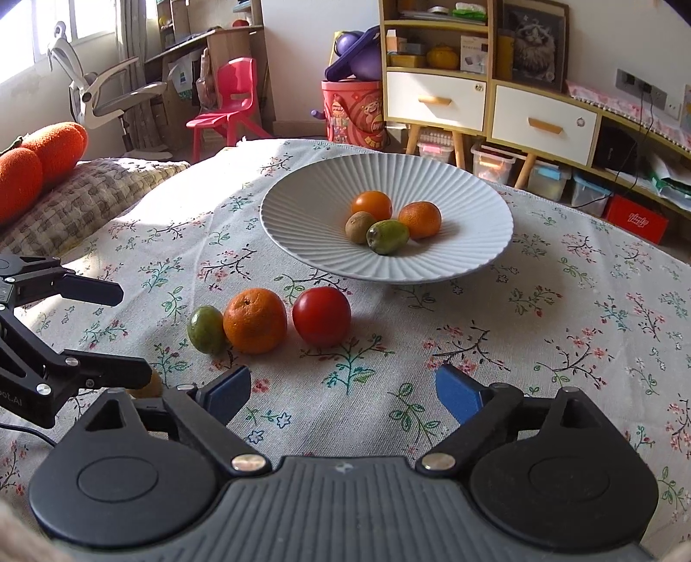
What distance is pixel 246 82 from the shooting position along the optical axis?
3.934 ft

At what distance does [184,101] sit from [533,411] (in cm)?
222.2

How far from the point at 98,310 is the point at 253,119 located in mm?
1534

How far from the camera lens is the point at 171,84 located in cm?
149.7

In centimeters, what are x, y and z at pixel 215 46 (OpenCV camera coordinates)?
(-64.0, -123.9, 116.0)

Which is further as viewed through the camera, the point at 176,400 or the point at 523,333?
the point at 523,333

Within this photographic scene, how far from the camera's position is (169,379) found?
0.186m

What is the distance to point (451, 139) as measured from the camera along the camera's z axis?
1.048 m

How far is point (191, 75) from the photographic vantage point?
124.9 centimetres

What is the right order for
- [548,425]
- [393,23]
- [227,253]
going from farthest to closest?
[393,23] > [227,253] > [548,425]

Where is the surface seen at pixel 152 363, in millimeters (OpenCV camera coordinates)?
(-134, 49, 194)

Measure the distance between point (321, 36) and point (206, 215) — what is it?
1407 mm

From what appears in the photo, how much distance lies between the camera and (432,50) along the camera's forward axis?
0.921 metres

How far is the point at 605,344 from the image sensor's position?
182mm

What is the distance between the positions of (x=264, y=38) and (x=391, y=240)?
68.89 inches

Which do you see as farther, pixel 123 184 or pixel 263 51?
pixel 263 51

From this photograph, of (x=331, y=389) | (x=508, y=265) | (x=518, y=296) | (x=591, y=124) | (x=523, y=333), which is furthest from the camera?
(x=591, y=124)

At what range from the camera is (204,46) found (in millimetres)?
1179

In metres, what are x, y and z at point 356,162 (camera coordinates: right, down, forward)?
(0.015, -0.141, 0.326)

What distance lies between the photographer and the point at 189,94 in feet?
4.985

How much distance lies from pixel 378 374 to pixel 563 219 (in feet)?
1.003

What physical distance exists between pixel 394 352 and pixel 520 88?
1.042 m
